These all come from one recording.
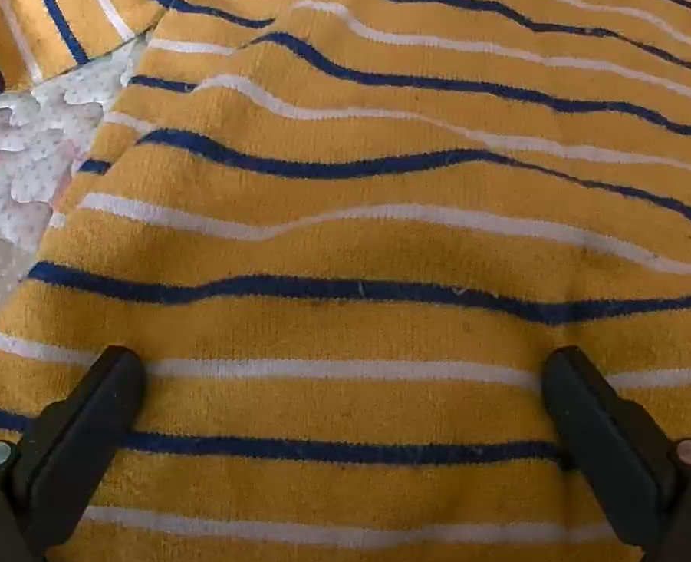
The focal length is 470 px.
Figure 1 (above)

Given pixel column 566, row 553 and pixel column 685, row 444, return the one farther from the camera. pixel column 566, row 553
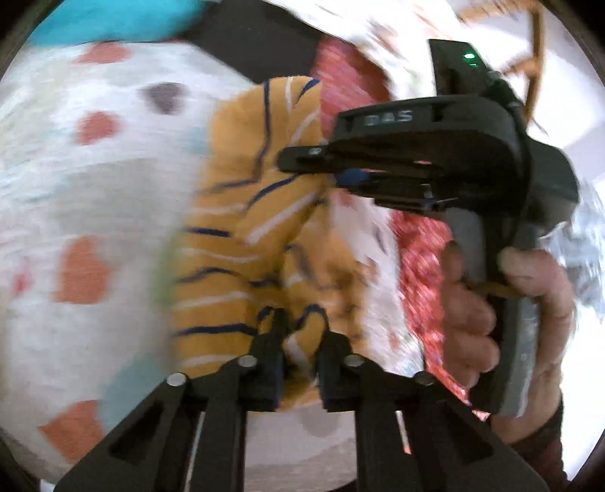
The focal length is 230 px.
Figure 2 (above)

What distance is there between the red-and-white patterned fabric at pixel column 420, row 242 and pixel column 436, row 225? ~113 mm
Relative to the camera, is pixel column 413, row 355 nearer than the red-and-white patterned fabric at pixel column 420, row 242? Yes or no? yes
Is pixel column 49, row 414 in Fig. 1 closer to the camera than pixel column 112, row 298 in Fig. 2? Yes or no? yes
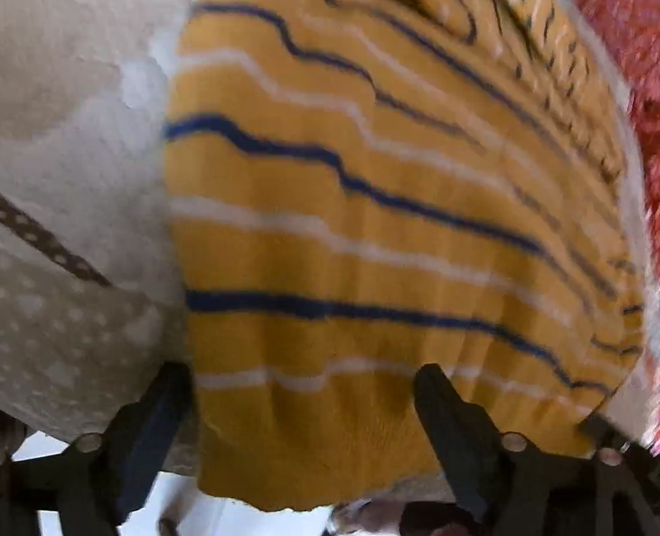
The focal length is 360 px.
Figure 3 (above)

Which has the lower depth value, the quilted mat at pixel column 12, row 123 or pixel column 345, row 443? the quilted mat at pixel column 12, row 123
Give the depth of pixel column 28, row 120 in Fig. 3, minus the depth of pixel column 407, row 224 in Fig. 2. -617 mm
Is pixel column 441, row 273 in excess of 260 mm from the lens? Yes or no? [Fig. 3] no
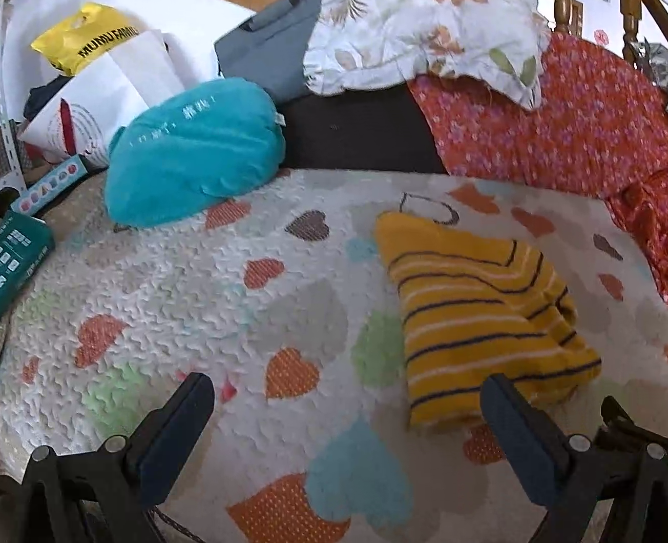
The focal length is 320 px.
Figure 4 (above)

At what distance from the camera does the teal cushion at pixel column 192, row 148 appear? ~485 mm
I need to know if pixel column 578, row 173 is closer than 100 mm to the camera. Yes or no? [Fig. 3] no
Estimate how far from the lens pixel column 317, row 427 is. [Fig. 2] ~245 mm
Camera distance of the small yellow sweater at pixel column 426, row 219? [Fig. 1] ~118 mm
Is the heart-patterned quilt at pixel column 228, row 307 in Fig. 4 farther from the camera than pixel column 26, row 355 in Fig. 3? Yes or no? yes
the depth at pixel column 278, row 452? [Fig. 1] ~100 mm
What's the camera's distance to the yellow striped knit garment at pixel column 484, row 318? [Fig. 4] ~254 mm
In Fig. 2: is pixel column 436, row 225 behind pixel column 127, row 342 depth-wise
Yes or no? yes
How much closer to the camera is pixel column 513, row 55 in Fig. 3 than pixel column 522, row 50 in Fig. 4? 168 mm
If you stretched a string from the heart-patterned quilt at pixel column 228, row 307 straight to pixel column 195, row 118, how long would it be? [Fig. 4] ~363 mm
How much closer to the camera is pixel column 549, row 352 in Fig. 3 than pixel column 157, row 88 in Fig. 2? 63 mm
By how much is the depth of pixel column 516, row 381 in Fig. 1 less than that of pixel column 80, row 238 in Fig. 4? 374 mm
